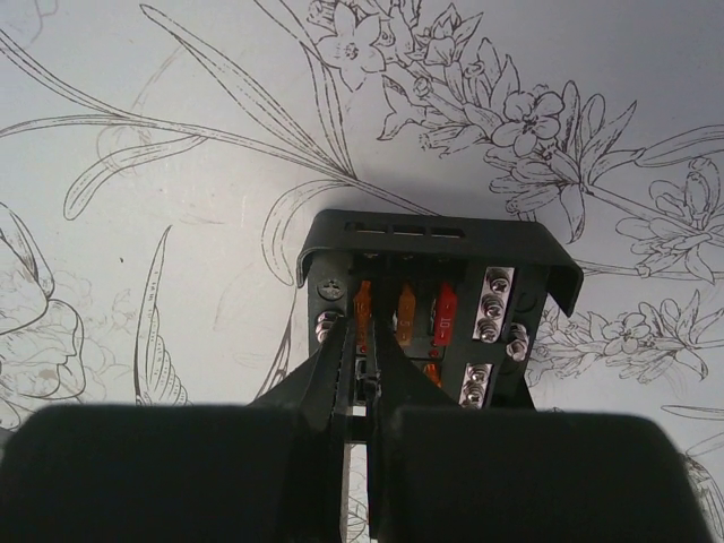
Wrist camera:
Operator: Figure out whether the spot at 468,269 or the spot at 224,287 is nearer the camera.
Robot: spot at 468,269
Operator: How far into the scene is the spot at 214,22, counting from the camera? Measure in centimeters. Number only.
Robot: 13.4
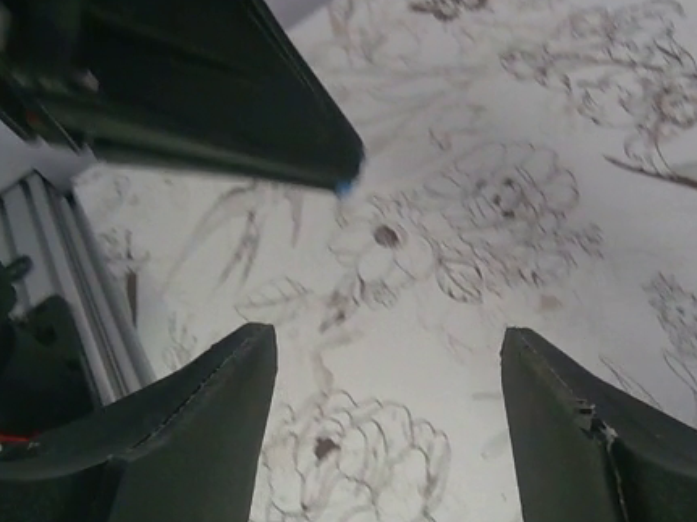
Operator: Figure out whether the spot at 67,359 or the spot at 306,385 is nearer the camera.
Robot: spot at 306,385
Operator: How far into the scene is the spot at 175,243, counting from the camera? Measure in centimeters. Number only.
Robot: 53.5
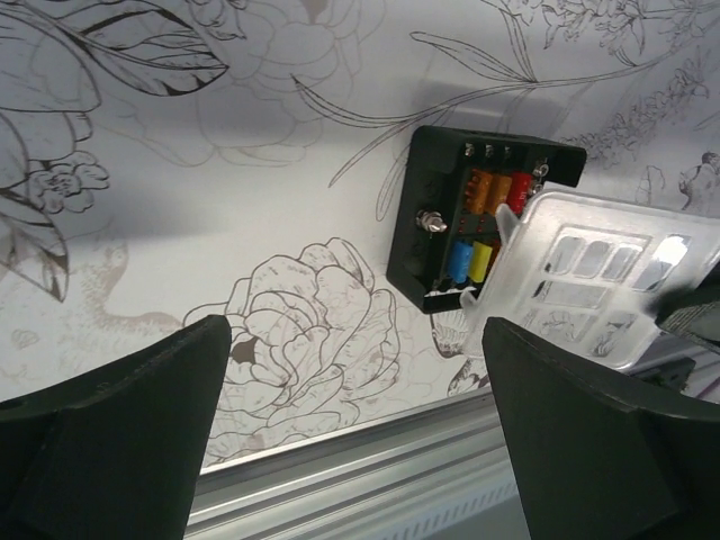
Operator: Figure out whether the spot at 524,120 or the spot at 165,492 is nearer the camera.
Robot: spot at 165,492
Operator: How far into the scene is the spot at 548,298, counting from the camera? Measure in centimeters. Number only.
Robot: 17.5
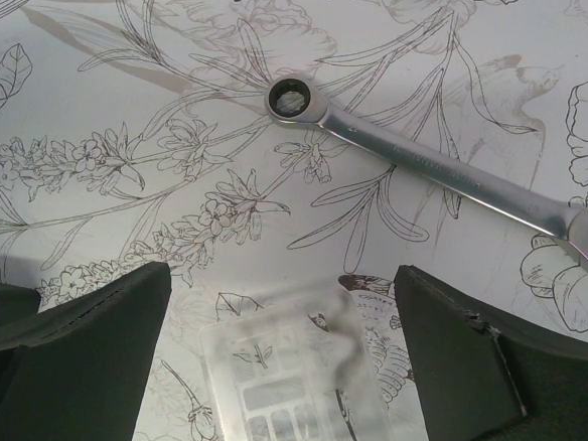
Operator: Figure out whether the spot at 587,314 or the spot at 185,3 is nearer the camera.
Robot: spot at 587,314
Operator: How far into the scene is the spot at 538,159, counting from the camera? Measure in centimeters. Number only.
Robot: 23.1
